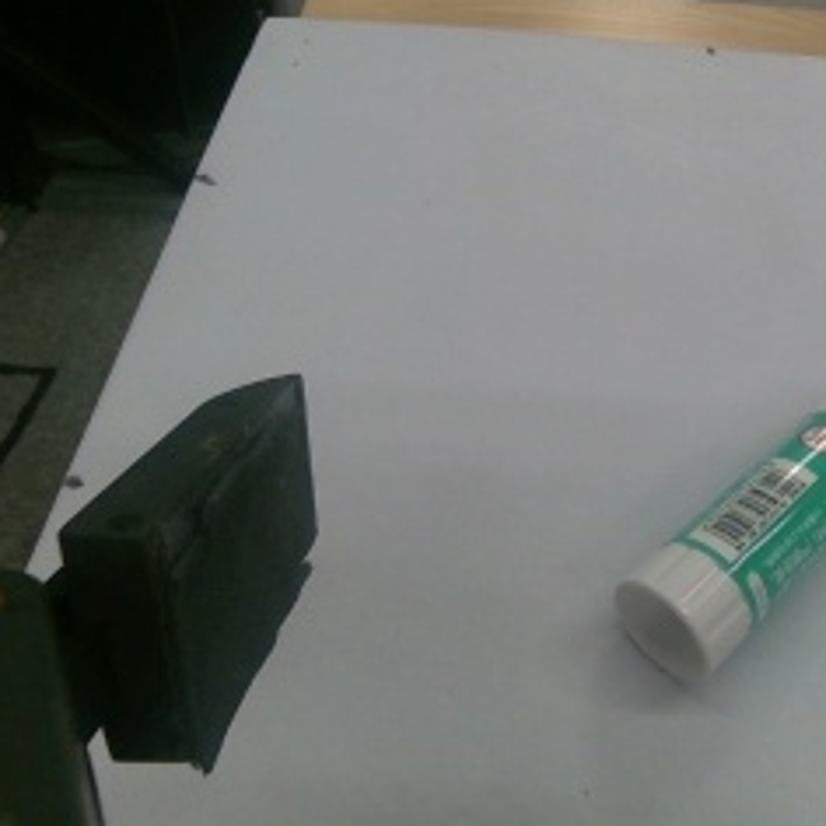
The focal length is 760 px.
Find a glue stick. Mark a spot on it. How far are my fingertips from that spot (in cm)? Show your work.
Where the fingertips would meet: at (596, 419), depth ≈ 11.2 cm
Glue stick: at (782, 516), depth ≈ 16.4 cm
Forward = object depth − fingertip depth = 16.4 − 11.2 = 5.2 cm
Right of the fingertips ≈ 4.5 cm
Down from the fingertips ≈ 2.2 cm
Total distance = √(forward² + right² + down²) = √(5.2² + 4.5² + 2.2²) = 7.2 cm
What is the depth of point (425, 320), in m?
0.23
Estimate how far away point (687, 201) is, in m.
0.28
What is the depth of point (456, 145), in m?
0.29
